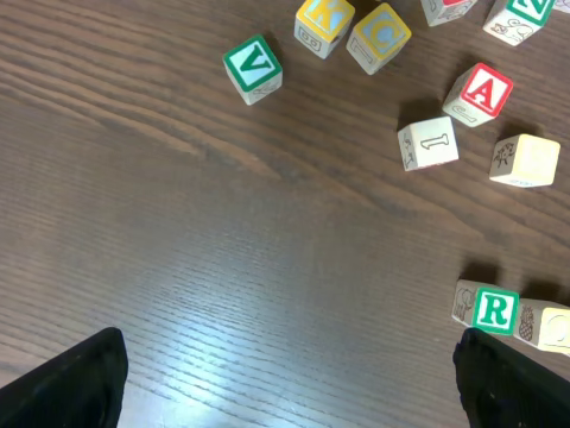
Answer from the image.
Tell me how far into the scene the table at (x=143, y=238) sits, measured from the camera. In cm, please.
It's roughly 28.5 cm from the lens.
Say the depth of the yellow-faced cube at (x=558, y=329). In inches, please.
Around 10.3 in.
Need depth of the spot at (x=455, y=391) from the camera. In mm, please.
Approximately 291 mm.
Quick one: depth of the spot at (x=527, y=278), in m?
About 0.292 m from the camera.
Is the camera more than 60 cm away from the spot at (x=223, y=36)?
no
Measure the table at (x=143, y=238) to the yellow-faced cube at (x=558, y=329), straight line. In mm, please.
roughly 301 mm
